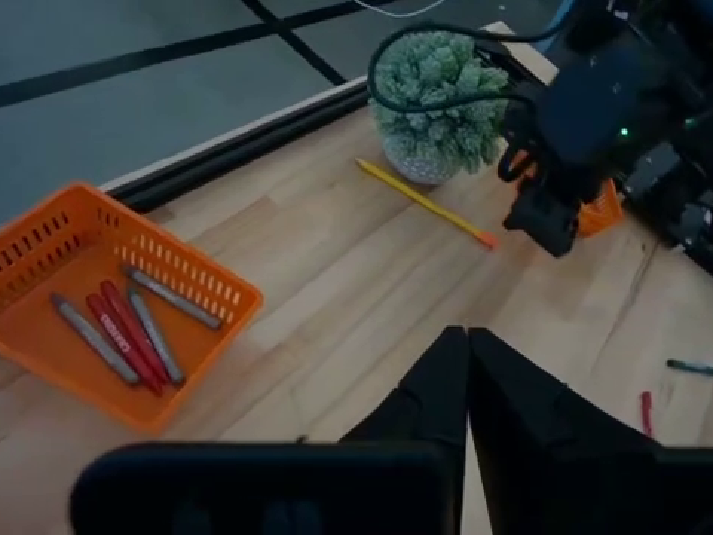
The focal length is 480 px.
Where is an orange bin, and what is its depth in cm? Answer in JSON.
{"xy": [61, 251], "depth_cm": 33.6}
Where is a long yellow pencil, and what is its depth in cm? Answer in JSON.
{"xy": [487, 238], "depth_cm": 53.6}
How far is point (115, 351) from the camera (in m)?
0.326
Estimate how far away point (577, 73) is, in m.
0.318
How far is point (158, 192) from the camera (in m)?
0.391
